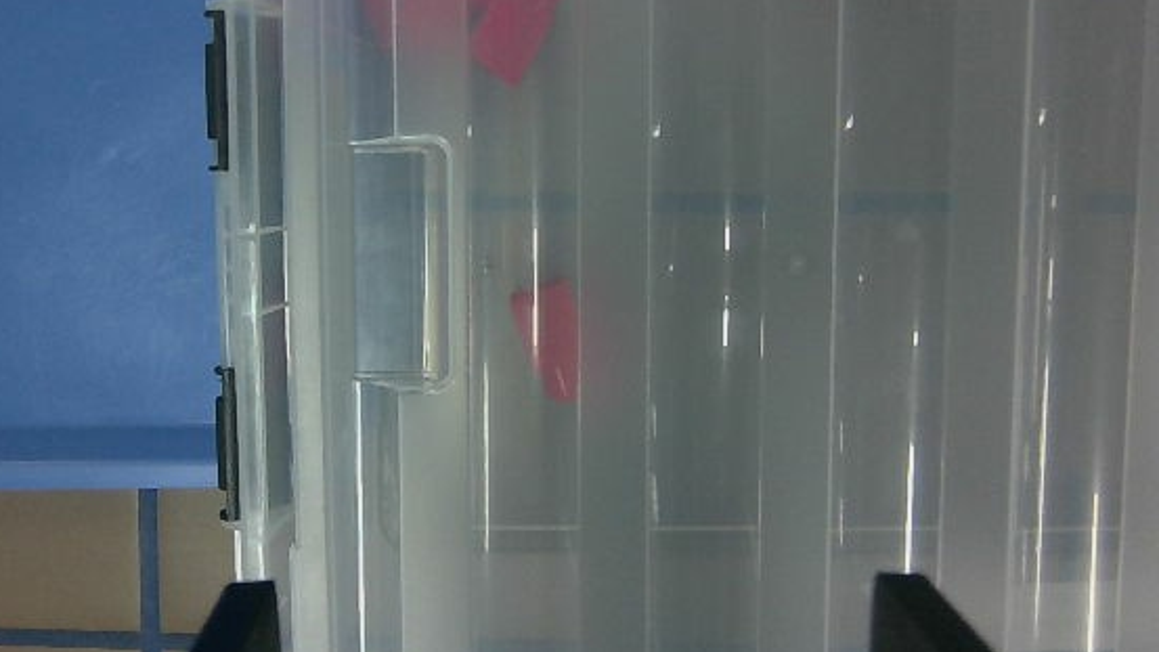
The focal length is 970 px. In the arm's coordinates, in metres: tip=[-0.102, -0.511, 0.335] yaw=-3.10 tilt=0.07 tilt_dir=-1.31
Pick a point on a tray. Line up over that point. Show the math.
Tray: at (30, 164)
Where the gripper would land: (534, 330)
Gap right in the picture ≈ -0.253 m
Gap up in the picture ≈ 0.092 m
Picture right, in the arm's axes = (cos(yaw), sin(yaw)) = (cos(-3.10), sin(-3.10)) = (-0.999, -0.042)
Picture up, in the arm's axes = (-sin(yaw), cos(yaw)) = (0.042, -0.999)
Move = gap right × picture right + gap up × picture up = -0.253 × (-0.999, -0.042) + 0.092 × (0.042, -0.999) = (0.257, -0.081) m
Goal = tip + move = (-0.102, -0.511) + (0.257, -0.081) = (0.155, -0.592) m
Distance to move = √(0.257² + (-0.081)²) = 0.269 m
Lined up already (within 0.02 m)? 0.269 ≥ 0.02, so no
